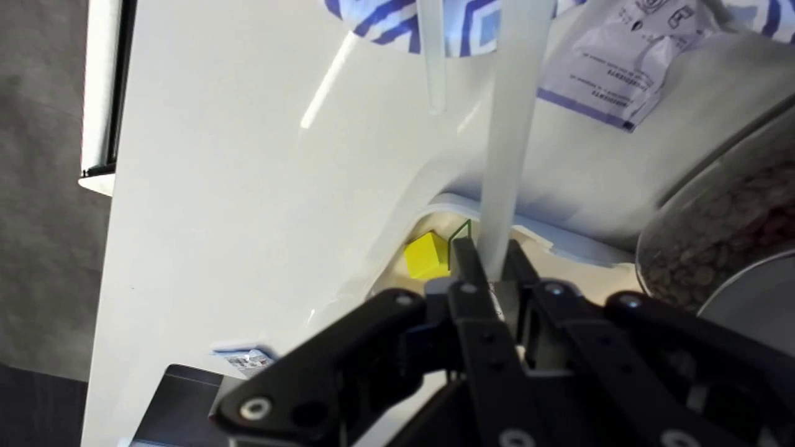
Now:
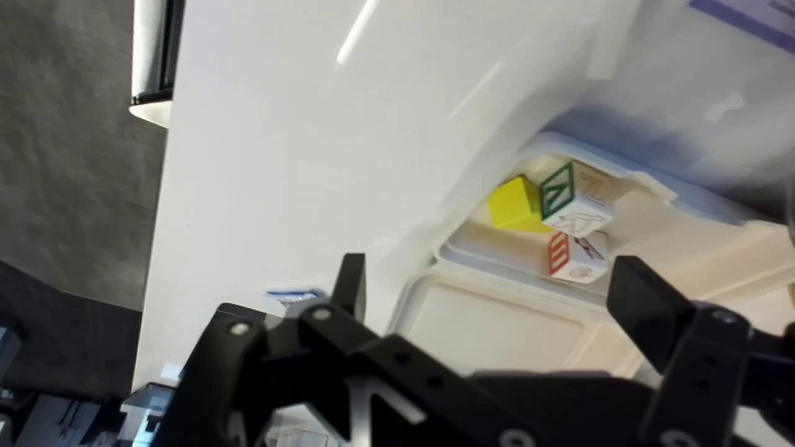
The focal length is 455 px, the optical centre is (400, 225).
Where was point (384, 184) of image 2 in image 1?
[314, 243]
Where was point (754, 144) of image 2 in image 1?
[615, 200]
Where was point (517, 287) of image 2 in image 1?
hidden
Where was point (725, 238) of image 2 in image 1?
[616, 280]
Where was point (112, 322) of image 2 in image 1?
[63, 398]
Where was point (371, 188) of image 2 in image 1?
[302, 247]
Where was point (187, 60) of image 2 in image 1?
[127, 140]
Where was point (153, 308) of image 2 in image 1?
[98, 376]
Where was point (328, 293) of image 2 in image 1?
[274, 349]
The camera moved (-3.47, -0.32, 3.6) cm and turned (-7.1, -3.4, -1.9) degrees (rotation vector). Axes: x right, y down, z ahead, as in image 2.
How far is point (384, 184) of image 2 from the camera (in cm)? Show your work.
Match in image 1: (314, 243)
Lens distortion: small
Corrected for the turn = (314, 243) rotated by (7.1, 3.4, 1.9) degrees = (342, 184)
Shift in x = 342 − 384 = -42 px
Pixels from centre = 342 − 400 = -58 px
Depth = (focal length × move right − pixels from centre × move ahead) / shift = (455 × (-3.47) − (-58) × 3.6) / (-42) = (-1578.85 − (-208.8)) / (-42) = -1370.05 / (-42) = 32.6 cm
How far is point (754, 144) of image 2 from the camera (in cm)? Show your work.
Match in image 1: (615, 200)
Lens distortion: small
Corrected for the turn = (615, 200) rotated by (7.1, 3.4, 1.9) degrees = (654, 149)
Shift in x = 654 − 754 = -100 px
Pixels from centre = 654 − 400 = 254 px
Depth = (focal length × move right − pixels from centre × move ahead) / shift = (455 × (-3.47) − 254 × 3.6) / (-100) = (-1578.85 − 914.4) / (-100) = -2493.25 / (-100) = 24.9 cm
